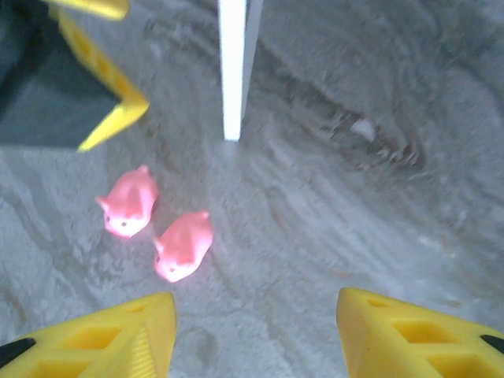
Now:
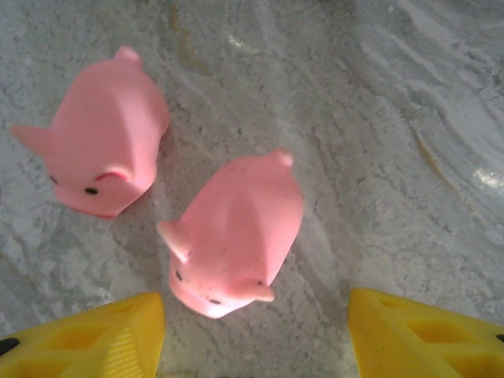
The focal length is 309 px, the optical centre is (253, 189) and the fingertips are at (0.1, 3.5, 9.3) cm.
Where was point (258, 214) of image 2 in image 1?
[191, 235]
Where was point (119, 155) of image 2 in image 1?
[137, 209]
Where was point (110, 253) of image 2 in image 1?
[125, 254]
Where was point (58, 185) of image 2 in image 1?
[110, 220]
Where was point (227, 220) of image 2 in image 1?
[179, 237]
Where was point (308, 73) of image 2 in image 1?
[224, 175]
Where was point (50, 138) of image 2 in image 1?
[108, 200]
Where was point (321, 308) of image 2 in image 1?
[222, 282]
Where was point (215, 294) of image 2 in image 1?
[172, 266]
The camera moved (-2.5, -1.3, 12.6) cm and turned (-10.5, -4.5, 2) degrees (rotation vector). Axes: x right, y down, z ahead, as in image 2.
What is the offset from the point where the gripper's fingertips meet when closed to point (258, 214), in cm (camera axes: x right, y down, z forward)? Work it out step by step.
Match in image 1: (191, 235)
Lens distortion: small
Corrected for the turn = (191, 235) rotated by (10.5, 4.5, -2) degrees = (217, 179)
Disparity in x = 217 - 258 = -41 px
Pixels from centre = 217 - 253 = -36 px
Depth = (focal length * move right - pixels from centre * move ahead) / disparity = (309 * (-2.5) - (-36) * 12.6) / (-41) = (-772.5 - (-453.6)) / (-41) = -318.9 / (-41) = 7.8 cm
Right of the camera = (x - centre x) * depth / focal length = (258 - 253) * 7.8 / 309 = 0.1 cm
Down from the camera = (y - centre y) * depth / focal length = (214 - 189) * 7.8 / 309 = 0.6 cm
From the fingertips = (right, down, depth) - fingertips = (0.1, 0.6, 7.8) - (0.1, 3.5, 9.3) = (0.0, -2.9, -1.5) cm
Between the fingers? no
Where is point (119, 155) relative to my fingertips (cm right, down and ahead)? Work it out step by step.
Match in image 1: (137, 209)
Lens distortion: small
Corrected for the turn = (137, 209) rotated by (10.5, 4.5, -2) degrees = (163, 156)
Disparity in x = 163 - 119 = 44 px
Pixels from centre = 163 - 253 = -90 px
Depth = (focal length * move right - pixels from centre * move ahead) / disparity = (309 * (-2.5) - (-90) * 12.6) / 44 = (-772.5 - (-1134)) / 44 = 361.5 / 44 = 8.2 cm
Right of the camera = (x - centre x) * depth / focal length = (119 - 253) * 8.2 / 309 = -3.6 cm
Down from the camera = (y - centre y) * depth / focal length = (155 - 189) * 8.2 / 309 = -0.9 cm
From the fingertips = (right, down, depth) - fingertips = (-3.6, -0.9, 8.2) - (0.1, 3.5, 9.3) = (-3.7, -4.4, -1.1) cm
Between the fingers? no
